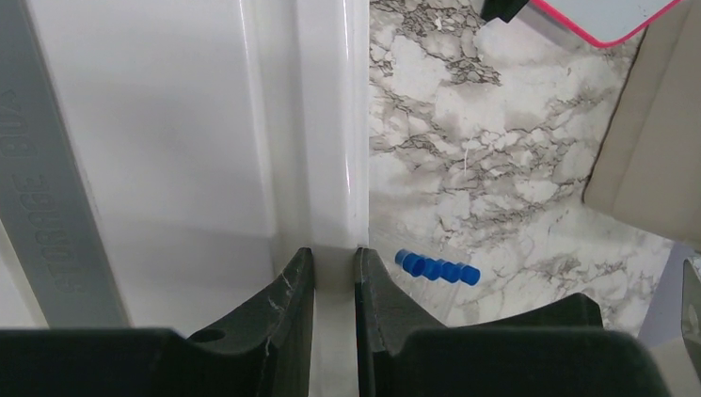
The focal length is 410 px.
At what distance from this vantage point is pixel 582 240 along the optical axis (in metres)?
0.519

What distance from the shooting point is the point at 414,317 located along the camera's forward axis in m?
0.083

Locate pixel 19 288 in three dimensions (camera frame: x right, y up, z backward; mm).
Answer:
(-112, -30, -138)

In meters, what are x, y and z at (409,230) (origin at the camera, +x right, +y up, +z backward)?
(0.052, -0.029, -0.357)

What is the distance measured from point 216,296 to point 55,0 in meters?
0.097

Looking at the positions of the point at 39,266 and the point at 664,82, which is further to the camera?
the point at 664,82

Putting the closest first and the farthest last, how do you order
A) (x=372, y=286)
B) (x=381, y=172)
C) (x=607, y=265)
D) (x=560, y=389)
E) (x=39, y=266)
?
(x=560, y=389) → (x=372, y=286) → (x=39, y=266) → (x=381, y=172) → (x=607, y=265)

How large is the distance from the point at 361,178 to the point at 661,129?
1.455 feet

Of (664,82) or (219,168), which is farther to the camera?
(664,82)

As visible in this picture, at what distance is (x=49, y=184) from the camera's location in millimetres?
122

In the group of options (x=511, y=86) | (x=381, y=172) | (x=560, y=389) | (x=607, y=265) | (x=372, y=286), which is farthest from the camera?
(x=607, y=265)

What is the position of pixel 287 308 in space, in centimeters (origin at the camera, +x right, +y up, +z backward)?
(-1.4, -2.4, -8.9)

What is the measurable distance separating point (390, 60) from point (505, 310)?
12.85 inches

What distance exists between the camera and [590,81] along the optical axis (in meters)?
0.437

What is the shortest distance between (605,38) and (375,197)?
0.258 meters

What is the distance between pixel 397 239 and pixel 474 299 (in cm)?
14.3

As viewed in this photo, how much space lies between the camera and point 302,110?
0.361 feet

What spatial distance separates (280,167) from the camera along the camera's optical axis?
0.121m

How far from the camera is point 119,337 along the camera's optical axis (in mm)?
34

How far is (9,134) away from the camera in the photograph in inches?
4.58

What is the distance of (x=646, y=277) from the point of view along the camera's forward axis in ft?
2.186

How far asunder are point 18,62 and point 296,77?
7.5 centimetres
